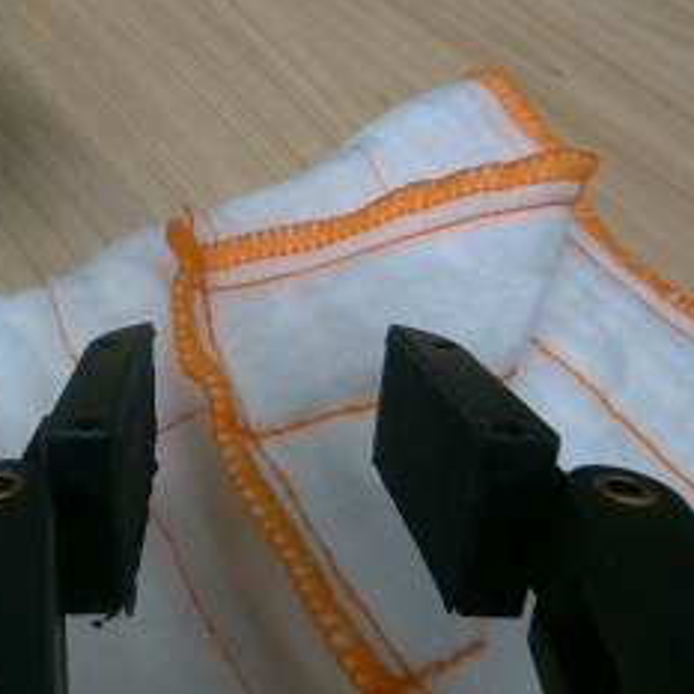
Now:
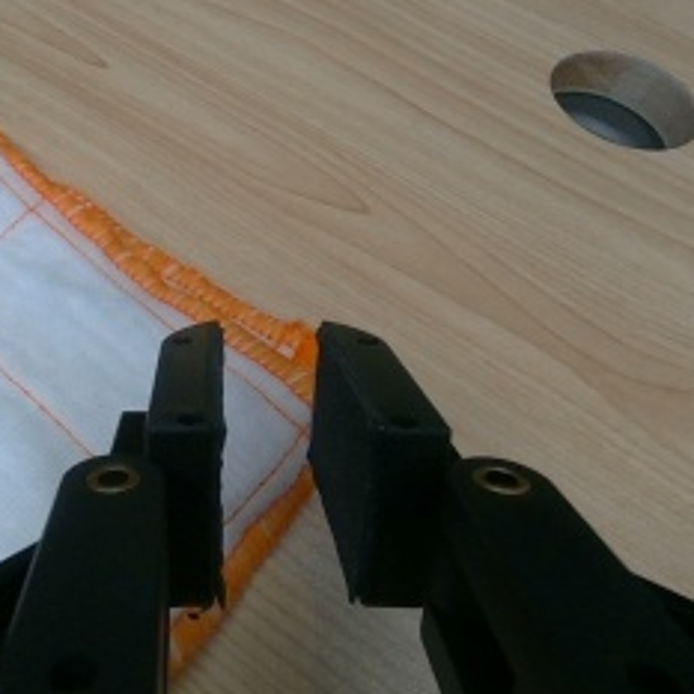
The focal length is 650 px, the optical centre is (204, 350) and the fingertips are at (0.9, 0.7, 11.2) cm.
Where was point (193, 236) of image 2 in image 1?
[684, 268]
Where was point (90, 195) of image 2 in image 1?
[590, 204]
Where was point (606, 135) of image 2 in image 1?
out of view
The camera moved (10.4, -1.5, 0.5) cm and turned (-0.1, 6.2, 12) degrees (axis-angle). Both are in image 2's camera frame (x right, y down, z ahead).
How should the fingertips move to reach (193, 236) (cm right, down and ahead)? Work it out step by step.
Same point in image 1: (684, 268)
Lens distortion: small
With the camera's turn undone = (684, 268) rotated by (0.1, -6.2, -12) degrees = (559, 188)
Shift in x = 559 − 193 = 366 px
Pixels from centre = 559 − 204 = 355 px
Depth = (focal length × move right − pixels from centre × move ahead) / shift = (650 × 10.4 − 355 × 0.5) / 366 = (6760 − 177.5) / 366 = 6582.5 / 366 = 18.0 cm
Right of the camera = (x − centre x) × depth / focal length = (193 − 204) × 18.0 / 650 = -0.3 cm
Down from the camera = (y − centre y) × depth / focal length = (236 − 350) × 18.0 / 650 = -3.2 cm
From the fingertips = (right, down, depth) − fingertips = (-0.3, -3.2, 18.0) − (0.9, 0.7, 11.2) = (-1.2, -3.9, 6.8) cm
Between the fingers? no
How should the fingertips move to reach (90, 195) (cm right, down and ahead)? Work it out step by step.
Same point in image 1: (590, 204)
Lens distortion: small
With the camera's turn undone = (590, 204) rotated by (0.1, -6.2, -12) degrees = (465, 145)
Shift in x = 465 − 90 = 375 px
Pixels from centre = 465 − 204 = 261 px
Depth = (focal length × move right − pixels from centre × move ahead) / shift = (650 × 10.4 − 261 × 0.5) / 375 = (6760 − 130.5) / 375 = 6629.5 / 375 = 17.7 cm
Right of the camera = (x − centre x) × depth / focal length = (90 − 204) × 17.7 / 650 = -3.1 cm
Down from the camera = (y − centre y) × depth / focal length = (195 − 350) × 17.7 / 650 = -4.2 cm
From the fingertips = (right, down, depth) − fingertips = (-3.1, -4.2, 17.7) − (0.9, 0.7, 11.2) = (-4.0, -4.9, 6.5) cm
Between the fingers? no
